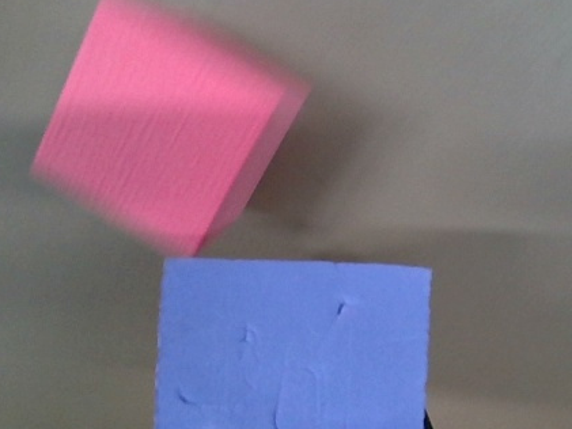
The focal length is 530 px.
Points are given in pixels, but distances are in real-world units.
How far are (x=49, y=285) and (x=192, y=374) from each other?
16.4cm

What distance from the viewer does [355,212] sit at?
0.220 metres

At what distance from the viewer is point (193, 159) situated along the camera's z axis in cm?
15.1

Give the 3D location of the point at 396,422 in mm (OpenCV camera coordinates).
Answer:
(25, 47, 115)

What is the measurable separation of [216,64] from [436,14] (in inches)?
3.87

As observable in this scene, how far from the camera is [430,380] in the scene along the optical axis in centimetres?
23.0

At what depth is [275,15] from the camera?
208mm

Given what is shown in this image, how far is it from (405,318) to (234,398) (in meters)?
0.043

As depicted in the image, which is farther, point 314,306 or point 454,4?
point 454,4

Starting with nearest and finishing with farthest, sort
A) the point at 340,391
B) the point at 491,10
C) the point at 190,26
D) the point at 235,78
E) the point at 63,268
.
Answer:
the point at 340,391 < the point at 235,78 < the point at 491,10 < the point at 190,26 < the point at 63,268

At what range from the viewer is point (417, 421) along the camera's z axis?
114 mm

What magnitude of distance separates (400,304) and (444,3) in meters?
0.131

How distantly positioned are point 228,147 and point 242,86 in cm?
1.7

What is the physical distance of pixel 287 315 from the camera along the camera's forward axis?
120 mm

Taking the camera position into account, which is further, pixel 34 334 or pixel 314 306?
pixel 34 334

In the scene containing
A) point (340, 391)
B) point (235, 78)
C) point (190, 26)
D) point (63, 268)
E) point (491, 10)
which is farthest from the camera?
point (63, 268)

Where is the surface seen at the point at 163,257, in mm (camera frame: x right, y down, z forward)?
(-54, 19, 242)

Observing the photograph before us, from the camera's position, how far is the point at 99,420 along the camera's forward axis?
27.1 cm

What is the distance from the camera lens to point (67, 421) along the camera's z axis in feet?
0.904

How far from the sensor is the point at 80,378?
10.52 inches

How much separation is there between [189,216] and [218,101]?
3.4 cm

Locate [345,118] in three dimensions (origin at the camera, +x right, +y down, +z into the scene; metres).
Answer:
(0.024, -0.039, 0.212)

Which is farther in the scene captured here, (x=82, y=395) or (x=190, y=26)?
(x=82, y=395)
